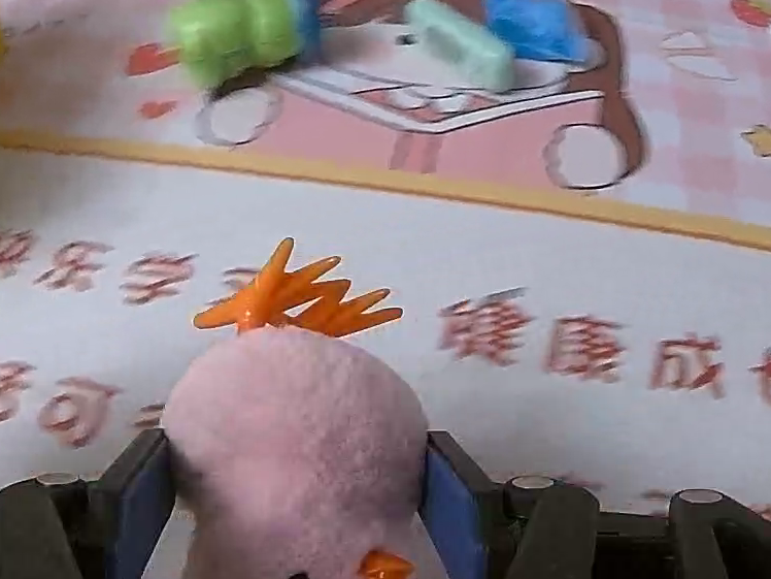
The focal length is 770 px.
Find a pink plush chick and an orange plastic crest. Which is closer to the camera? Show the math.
Pink plush chick: at (294, 488), depth ≈ 11.6 cm
Orange plastic crest: at (299, 297), depth ≈ 15.5 cm
Depths: 11.6 < 15.5
Closer to the camera: pink plush chick
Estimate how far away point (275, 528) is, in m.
0.115
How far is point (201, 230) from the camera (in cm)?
30.8
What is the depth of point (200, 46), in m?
0.352
